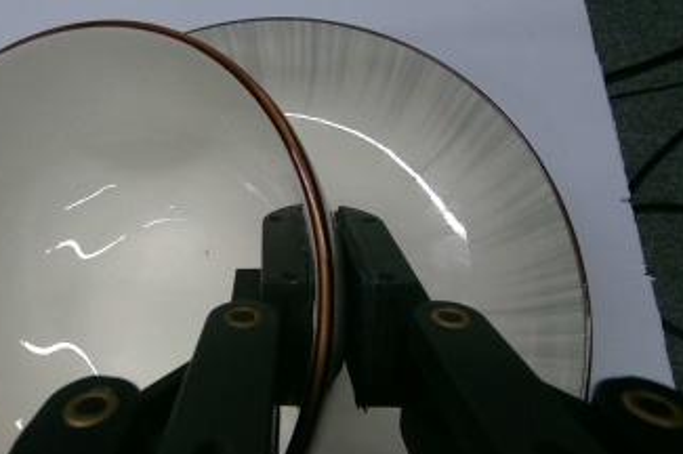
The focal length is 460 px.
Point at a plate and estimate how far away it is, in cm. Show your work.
Pixel: (423, 158)
Edge pixels: (264, 18), (590, 316)
Apparent size = sqrt((590 - 264)^2 + (316 - 18)^2) = 442 px
Actual size ≈ 13.1 cm
Distance = focal length * actual size / apparent size = 460 * 13.1 / 442 = 13.6 cm
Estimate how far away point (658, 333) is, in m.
0.12
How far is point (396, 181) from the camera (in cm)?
15.3
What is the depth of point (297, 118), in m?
0.17
